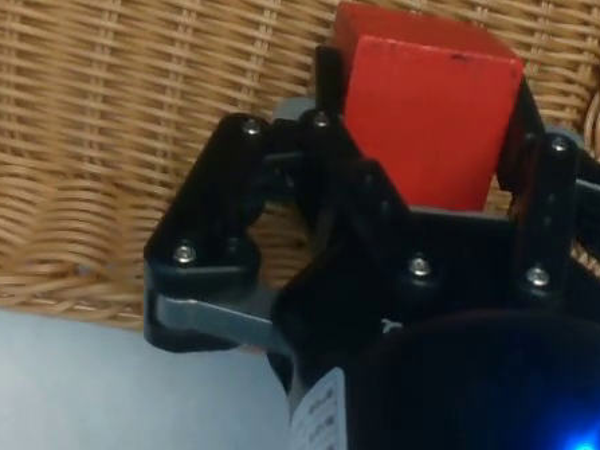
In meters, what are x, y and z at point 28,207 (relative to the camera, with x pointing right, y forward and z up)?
(-0.091, 0.276, 0.006)

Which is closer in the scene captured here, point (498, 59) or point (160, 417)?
point (498, 59)

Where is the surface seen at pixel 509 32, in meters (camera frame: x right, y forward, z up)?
(0.077, 0.300, 0.071)

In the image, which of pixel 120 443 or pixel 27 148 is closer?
pixel 27 148

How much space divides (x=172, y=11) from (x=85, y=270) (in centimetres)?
9.5

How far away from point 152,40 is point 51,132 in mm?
47

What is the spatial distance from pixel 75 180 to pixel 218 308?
0.491ft

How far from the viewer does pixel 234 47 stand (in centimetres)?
28.8

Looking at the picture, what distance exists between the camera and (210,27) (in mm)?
285

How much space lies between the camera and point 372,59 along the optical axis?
21.3cm

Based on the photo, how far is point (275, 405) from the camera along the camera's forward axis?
330mm

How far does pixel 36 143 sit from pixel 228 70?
71 mm

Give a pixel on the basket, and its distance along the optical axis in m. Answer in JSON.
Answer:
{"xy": [87, 46], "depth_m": 0.282}

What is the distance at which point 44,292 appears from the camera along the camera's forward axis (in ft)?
0.823

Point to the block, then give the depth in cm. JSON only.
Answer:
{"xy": [427, 112], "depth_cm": 21.8}

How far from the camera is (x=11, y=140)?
0.284m

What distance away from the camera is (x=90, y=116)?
0.937 ft

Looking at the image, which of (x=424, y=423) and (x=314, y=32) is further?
(x=314, y=32)

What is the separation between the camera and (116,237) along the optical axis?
274 millimetres
